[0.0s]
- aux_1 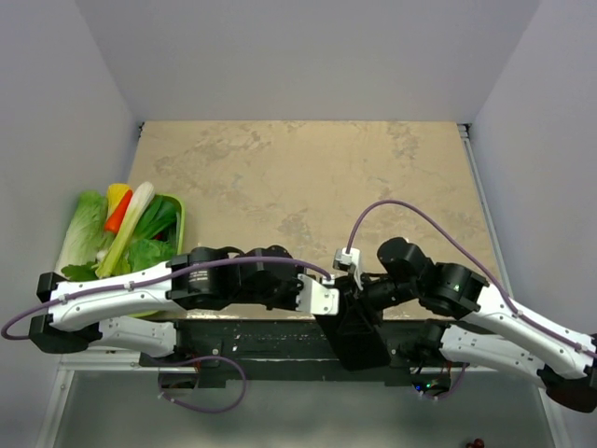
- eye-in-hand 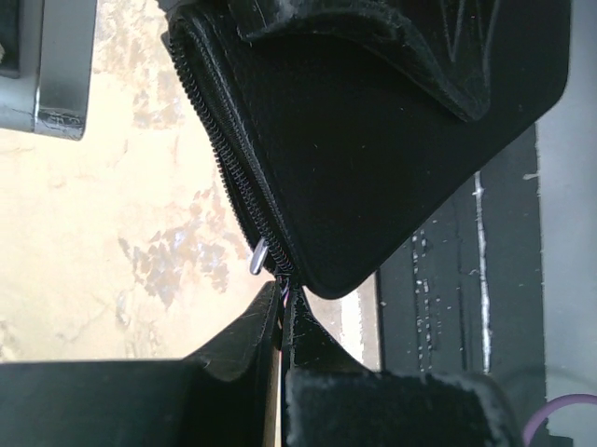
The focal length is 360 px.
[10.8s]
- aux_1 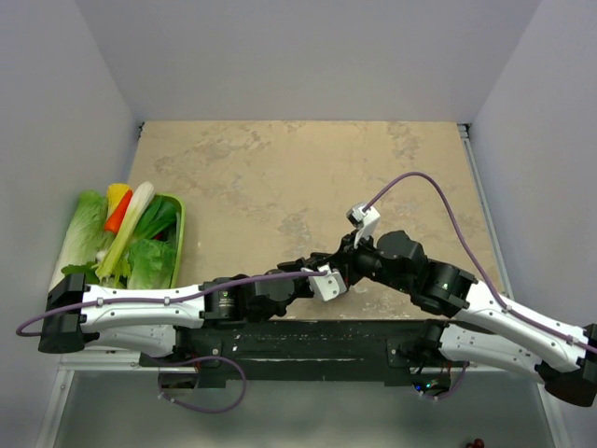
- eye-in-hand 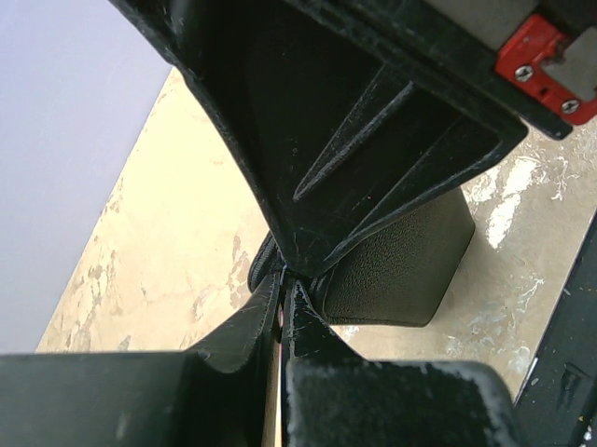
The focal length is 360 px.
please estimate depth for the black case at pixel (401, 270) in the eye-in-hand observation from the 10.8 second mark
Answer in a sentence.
The distance between the lens and the black case at pixel (401, 270) in the eye-in-hand observation from the 10.8 second mark is 20.6 cm.

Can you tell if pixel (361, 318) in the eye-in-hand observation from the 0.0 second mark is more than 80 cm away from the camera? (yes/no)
No

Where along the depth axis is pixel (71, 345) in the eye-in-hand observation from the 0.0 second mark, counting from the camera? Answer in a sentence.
Seen from the camera, pixel (71, 345) in the eye-in-hand observation from the 0.0 second mark lies at a depth of 52.9 cm.

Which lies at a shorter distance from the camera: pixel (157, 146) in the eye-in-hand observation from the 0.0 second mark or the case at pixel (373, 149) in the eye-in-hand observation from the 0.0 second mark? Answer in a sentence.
For pixel (157, 146) in the eye-in-hand observation from the 0.0 second mark versus the case at pixel (373, 149) in the eye-in-hand observation from the 0.0 second mark, closer to the camera is the case at pixel (373, 149) in the eye-in-hand observation from the 0.0 second mark.

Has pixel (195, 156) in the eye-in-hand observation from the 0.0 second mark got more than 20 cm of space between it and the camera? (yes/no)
Yes

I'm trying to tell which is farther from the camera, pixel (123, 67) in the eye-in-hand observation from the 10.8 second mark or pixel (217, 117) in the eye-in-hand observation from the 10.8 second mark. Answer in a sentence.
Between pixel (217, 117) in the eye-in-hand observation from the 10.8 second mark and pixel (123, 67) in the eye-in-hand observation from the 10.8 second mark, the one that lies farther from the camera is pixel (123, 67) in the eye-in-hand observation from the 10.8 second mark.

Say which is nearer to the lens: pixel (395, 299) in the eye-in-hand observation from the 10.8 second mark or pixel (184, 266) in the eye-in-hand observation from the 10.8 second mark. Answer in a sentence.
Weighing pixel (395, 299) in the eye-in-hand observation from the 10.8 second mark against pixel (184, 266) in the eye-in-hand observation from the 10.8 second mark for camera distance, the nearer is pixel (395, 299) in the eye-in-hand observation from the 10.8 second mark.

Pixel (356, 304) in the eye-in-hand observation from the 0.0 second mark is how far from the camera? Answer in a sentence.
The camera sees pixel (356, 304) in the eye-in-hand observation from the 0.0 second mark at a depth of 38.7 cm.

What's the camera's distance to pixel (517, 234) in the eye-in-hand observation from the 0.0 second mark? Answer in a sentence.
The image puts pixel (517, 234) in the eye-in-hand observation from the 0.0 second mark at a depth of 32.6 cm.

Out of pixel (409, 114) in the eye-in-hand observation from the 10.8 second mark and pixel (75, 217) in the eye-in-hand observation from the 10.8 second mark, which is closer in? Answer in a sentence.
Out of pixel (409, 114) in the eye-in-hand observation from the 10.8 second mark and pixel (75, 217) in the eye-in-hand observation from the 10.8 second mark, closest to the camera is pixel (409, 114) in the eye-in-hand observation from the 10.8 second mark.

